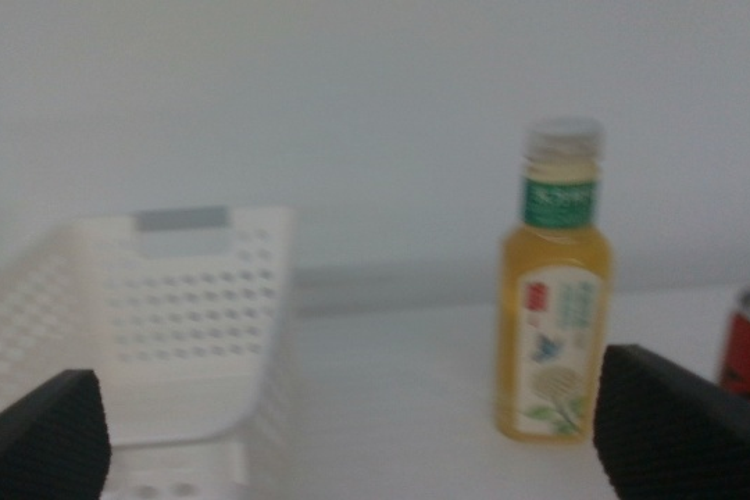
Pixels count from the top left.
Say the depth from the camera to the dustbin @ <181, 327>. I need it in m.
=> About 0.499 m from the camera.
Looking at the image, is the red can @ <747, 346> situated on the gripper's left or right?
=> I'm going with right.
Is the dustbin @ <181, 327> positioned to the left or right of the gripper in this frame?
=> Looks like left.
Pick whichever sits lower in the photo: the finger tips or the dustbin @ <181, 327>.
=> In the photo, the finger tips appear lower than the dustbin @ <181, 327>.
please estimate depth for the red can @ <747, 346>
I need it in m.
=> 0.255 m from the camera.
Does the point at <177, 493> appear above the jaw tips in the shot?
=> No.
